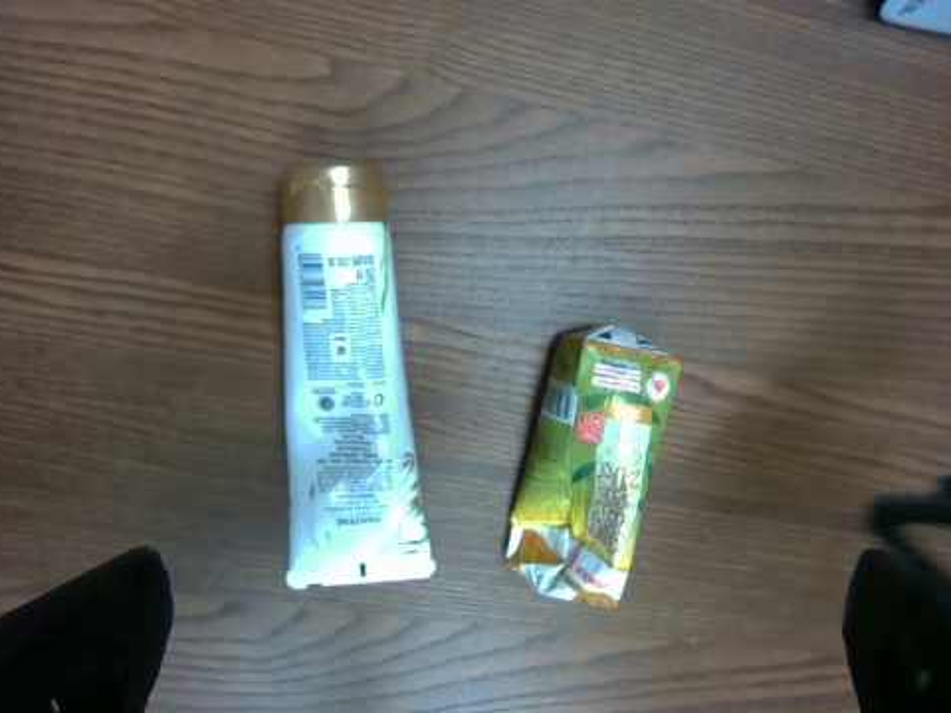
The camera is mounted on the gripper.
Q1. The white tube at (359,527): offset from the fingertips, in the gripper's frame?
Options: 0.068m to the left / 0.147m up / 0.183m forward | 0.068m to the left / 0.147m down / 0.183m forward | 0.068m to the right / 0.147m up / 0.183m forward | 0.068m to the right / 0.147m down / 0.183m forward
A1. 0.068m to the left / 0.147m down / 0.183m forward

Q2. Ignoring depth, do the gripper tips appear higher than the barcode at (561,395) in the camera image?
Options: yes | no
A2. no

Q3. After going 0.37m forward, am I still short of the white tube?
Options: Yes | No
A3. No

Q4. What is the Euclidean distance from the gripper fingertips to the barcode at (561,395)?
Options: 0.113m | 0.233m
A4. 0.233m

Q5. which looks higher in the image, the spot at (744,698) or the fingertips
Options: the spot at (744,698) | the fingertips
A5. the fingertips

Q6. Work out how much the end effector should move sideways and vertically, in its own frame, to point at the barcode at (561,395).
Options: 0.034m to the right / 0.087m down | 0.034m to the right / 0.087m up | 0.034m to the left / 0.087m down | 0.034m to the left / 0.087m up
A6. 0.034m to the right / 0.087m down

